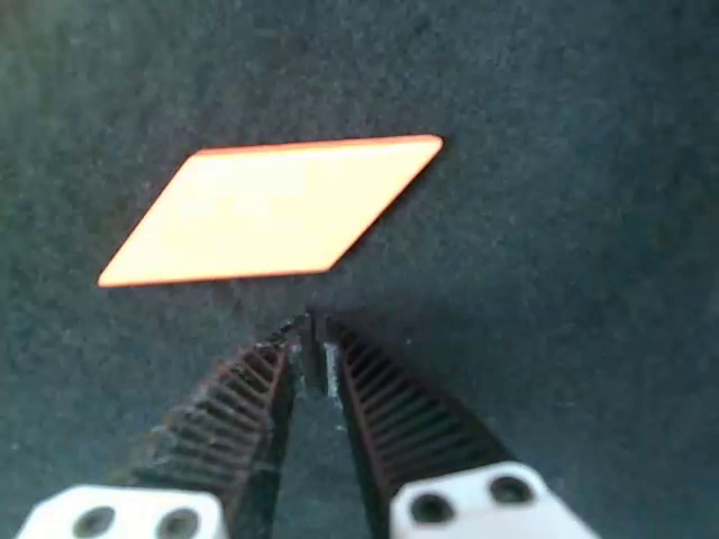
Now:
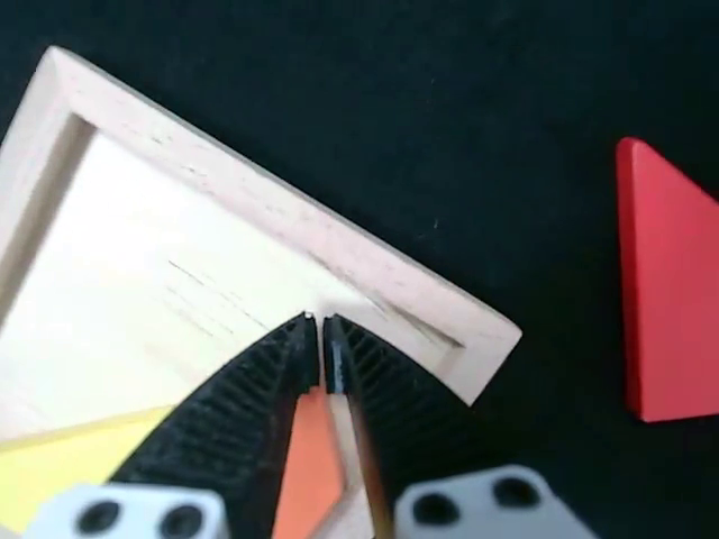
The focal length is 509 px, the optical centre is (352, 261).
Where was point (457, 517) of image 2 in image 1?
on the gripper
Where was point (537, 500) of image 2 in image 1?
on the gripper
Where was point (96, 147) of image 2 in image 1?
out of view
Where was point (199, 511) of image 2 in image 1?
on the gripper
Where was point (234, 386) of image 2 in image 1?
on the gripper
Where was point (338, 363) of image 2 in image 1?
on the gripper
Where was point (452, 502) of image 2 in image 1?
on the gripper
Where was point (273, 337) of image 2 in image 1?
on the gripper
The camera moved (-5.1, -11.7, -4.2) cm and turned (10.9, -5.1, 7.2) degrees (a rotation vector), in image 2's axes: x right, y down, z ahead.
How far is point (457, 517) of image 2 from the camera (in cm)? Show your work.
Same point in image 1: it moves with the camera, so can't triangulate
Estimated depth ≈ 7.3 cm
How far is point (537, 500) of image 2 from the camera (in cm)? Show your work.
Same point in image 1: it moves with the camera, so can't triangulate
Estimated depth ≈ 7.5 cm
